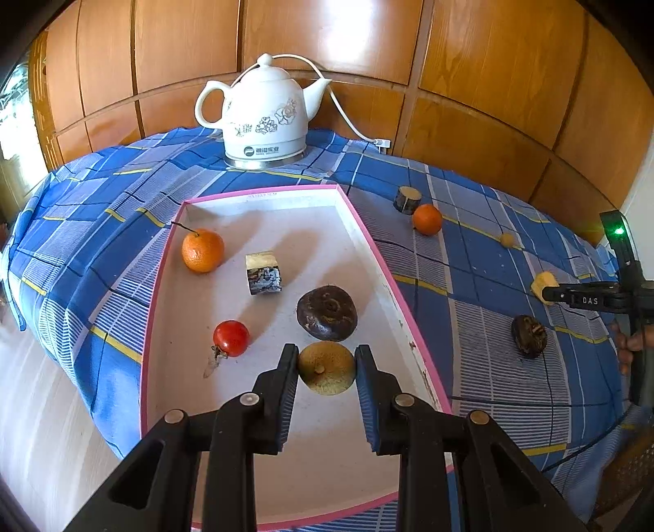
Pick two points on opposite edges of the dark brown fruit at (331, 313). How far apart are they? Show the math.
Physical size: about 4.1 cm
Opposite edges: (300, 324), (354, 305)
Apparent size = sqrt((354 - 300)^2 + (324 - 305)^2) = 57 px
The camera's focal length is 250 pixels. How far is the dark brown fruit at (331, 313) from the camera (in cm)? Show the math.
Distance from the camera = focal length * physical size / apparent size = 250 * 4.1 / 57 = 18.0 cm
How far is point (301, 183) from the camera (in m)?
0.336
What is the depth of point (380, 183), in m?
0.361
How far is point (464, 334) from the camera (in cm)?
20.2
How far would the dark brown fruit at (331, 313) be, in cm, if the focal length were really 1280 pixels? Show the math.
Distance from the camera = focal length * physical size / apparent size = 1280 * 4.1 / 57 = 92.1 cm
